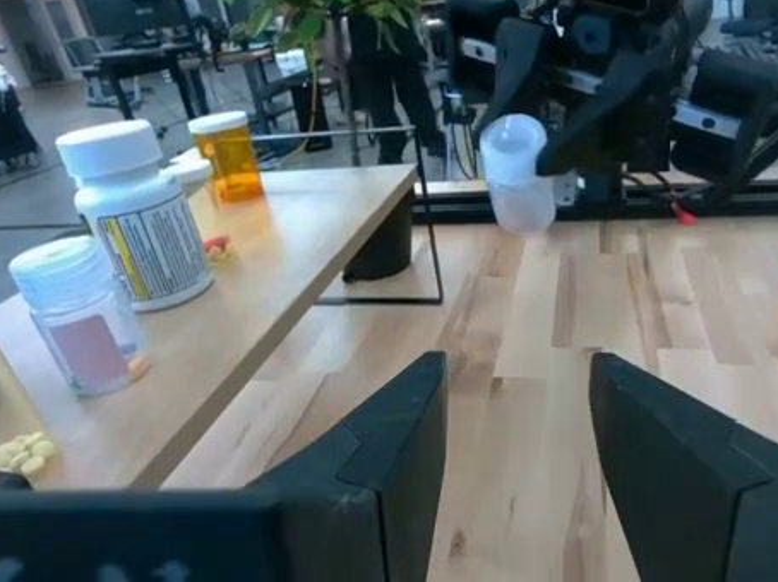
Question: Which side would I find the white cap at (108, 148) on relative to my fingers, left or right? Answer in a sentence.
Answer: Horizontally, the white cap at (108, 148) is offset from the gripper to the left.

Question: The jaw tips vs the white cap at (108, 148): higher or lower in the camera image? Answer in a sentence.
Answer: The jaw tips are lower in the camera image.

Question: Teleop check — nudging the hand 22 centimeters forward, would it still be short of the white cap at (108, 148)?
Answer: no

